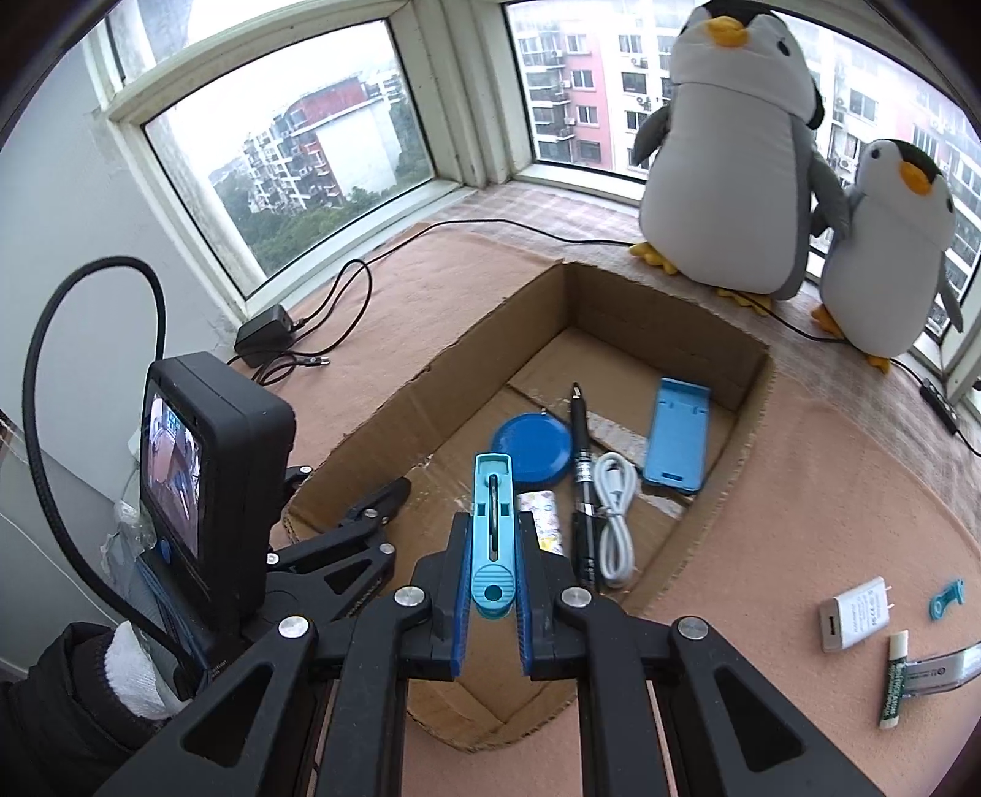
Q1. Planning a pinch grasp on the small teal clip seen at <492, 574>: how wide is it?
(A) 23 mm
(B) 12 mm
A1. (B)

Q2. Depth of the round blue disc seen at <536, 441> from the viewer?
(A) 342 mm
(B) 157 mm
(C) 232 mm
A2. (C)

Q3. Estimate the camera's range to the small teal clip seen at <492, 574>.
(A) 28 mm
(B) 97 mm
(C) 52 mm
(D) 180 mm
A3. (B)

